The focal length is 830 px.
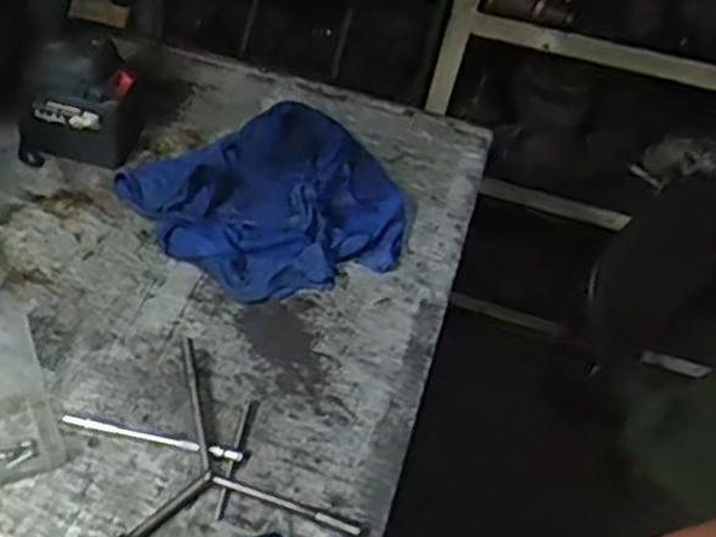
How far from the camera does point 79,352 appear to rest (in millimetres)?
744

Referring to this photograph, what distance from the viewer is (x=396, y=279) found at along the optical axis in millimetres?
888

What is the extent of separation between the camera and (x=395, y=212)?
0.94m

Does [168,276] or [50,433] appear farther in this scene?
[168,276]

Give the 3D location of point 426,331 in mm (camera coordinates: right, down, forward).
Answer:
(66, 63, 854)

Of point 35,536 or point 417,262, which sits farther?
point 417,262

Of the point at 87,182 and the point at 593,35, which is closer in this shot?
the point at 87,182

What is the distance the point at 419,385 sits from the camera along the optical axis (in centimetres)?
80.2

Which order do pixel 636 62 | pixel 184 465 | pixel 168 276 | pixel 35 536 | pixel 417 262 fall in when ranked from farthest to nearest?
1. pixel 636 62
2. pixel 417 262
3. pixel 168 276
4. pixel 184 465
5. pixel 35 536

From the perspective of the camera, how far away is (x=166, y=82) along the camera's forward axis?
1009 mm

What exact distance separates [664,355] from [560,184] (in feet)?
2.04

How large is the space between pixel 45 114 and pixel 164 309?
0.26 meters

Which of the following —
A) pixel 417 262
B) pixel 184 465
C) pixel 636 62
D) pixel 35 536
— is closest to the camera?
pixel 35 536

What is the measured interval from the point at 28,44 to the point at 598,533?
1350 millimetres

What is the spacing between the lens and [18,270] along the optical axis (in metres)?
0.79

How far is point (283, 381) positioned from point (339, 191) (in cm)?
23.8

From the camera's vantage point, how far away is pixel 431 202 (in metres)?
0.99

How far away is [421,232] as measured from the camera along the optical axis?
0.95 m

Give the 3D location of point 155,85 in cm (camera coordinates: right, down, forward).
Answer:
(-24.9, -22.7, 100.1)

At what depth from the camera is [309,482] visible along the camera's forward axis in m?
0.71

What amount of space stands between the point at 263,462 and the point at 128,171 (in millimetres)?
358

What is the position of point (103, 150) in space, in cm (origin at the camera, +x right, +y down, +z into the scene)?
(-27.8, -13.1, 88.2)

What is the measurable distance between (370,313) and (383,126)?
30.7 cm
